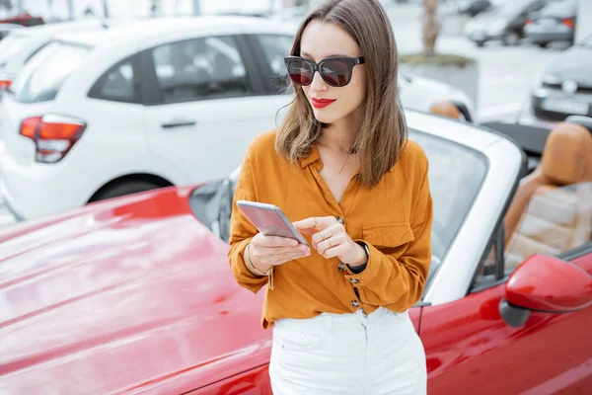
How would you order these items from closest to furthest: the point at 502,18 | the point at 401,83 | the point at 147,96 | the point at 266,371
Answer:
1. the point at 266,371
2. the point at 147,96
3. the point at 401,83
4. the point at 502,18

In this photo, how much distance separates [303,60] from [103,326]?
1.03m

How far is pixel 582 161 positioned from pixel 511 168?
33.2 inches

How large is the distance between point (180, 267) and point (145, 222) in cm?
50

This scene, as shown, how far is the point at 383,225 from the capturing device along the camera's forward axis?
1.44 meters

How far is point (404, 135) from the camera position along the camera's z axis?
5.01ft

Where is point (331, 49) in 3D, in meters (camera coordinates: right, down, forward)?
(0.08, -0.34, 1.39)

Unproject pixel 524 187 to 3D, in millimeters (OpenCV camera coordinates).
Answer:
(1047, -47, 2797)

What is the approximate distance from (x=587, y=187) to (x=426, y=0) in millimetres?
8621

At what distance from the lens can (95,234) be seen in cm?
254

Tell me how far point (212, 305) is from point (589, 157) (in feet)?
6.21

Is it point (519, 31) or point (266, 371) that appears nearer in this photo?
point (266, 371)

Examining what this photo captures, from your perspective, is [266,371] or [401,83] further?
[401,83]

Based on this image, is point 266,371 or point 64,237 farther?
point 64,237

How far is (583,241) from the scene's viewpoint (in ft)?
8.43

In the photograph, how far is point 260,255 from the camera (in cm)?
133

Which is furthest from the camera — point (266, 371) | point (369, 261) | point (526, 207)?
point (526, 207)

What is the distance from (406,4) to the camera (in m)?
34.8

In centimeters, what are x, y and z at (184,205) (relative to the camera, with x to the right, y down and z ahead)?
(-51, 4, 278)

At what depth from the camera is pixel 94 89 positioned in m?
4.23

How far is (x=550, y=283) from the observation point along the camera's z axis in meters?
1.89

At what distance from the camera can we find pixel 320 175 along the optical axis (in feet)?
4.84

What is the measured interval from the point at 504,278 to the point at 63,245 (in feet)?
5.57
